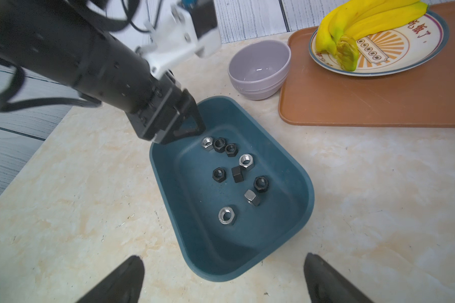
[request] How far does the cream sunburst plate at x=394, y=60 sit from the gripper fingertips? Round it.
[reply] 0.39 meters.
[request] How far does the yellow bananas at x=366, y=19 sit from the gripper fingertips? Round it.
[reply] 0.42 meters.
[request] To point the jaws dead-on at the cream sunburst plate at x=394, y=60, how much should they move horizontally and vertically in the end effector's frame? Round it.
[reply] 0.27 meters right, 0.10 meters up.
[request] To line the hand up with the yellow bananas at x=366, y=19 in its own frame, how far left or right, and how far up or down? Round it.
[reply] 0.24 meters right, 0.16 meters up.
